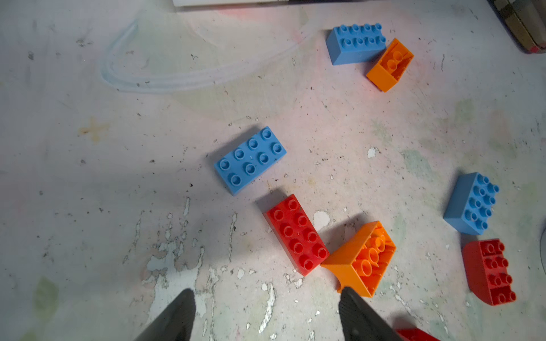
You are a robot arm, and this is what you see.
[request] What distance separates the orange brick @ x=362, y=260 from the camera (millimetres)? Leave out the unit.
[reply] 170
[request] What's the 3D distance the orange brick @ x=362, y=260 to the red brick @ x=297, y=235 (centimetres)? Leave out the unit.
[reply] 6.1
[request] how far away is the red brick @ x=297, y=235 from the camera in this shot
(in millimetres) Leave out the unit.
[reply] 174
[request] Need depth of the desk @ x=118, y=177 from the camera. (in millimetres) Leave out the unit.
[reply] 169
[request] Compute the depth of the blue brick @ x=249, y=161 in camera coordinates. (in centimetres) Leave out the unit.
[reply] 17.7
